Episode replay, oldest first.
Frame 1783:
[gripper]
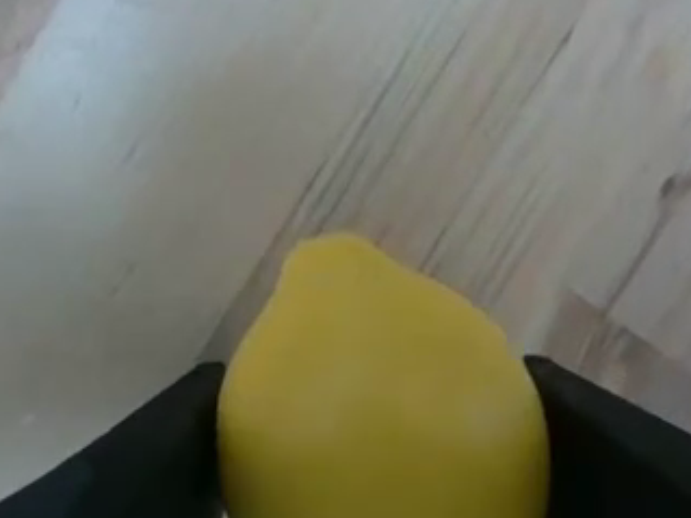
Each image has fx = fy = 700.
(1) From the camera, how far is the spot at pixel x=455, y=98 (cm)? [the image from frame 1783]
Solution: 11.1cm
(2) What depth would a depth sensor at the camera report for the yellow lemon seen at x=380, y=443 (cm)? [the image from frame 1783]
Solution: 7.8cm
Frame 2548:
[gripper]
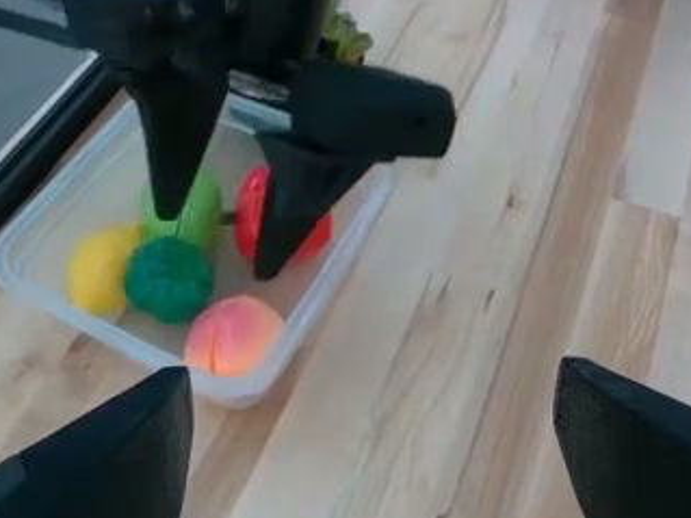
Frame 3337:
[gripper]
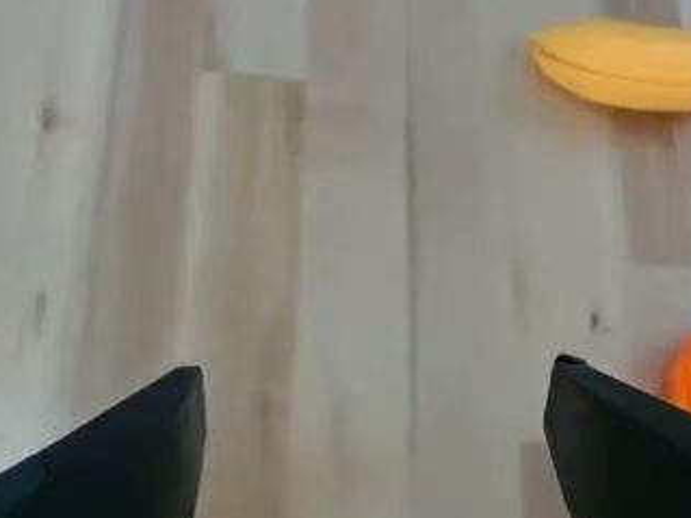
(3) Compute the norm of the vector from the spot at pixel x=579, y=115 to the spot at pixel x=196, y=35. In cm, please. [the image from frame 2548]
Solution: 34.0cm
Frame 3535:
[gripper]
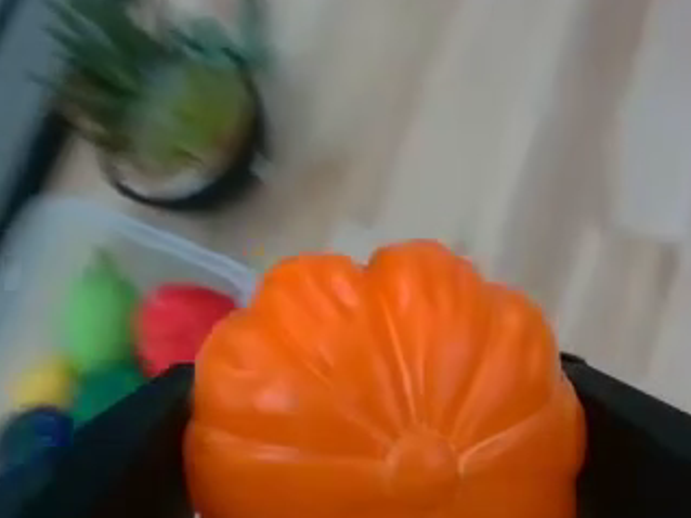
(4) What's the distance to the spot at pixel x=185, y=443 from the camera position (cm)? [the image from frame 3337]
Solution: 9.3cm
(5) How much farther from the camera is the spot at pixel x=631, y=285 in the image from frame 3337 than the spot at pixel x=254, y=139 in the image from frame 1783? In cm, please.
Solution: 19.0cm
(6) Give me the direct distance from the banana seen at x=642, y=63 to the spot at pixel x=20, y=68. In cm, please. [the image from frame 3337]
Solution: 25.4cm
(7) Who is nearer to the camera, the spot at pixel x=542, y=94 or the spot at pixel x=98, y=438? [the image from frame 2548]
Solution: the spot at pixel x=98, y=438
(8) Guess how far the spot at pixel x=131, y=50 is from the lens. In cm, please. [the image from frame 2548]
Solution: 24.7cm
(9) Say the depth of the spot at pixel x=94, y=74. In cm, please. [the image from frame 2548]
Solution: 51.3cm
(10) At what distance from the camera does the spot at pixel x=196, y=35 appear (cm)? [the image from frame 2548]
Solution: 25.3cm
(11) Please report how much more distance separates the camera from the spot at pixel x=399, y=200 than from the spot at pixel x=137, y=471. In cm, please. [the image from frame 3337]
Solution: 21.3cm
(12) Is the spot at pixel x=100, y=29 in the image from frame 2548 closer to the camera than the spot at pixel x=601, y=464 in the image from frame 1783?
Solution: no
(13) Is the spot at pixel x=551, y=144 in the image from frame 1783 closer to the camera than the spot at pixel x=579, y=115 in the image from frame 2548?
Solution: yes
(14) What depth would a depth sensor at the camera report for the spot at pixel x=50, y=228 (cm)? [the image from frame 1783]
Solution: 10.2cm
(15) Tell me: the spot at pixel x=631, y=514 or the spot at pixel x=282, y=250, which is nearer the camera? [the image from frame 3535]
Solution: the spot at pixel x=631, y=514
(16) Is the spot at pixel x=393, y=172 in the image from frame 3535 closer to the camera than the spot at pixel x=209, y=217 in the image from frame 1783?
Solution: no
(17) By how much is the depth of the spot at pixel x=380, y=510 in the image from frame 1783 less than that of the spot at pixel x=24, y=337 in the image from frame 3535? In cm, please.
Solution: 32.7cm
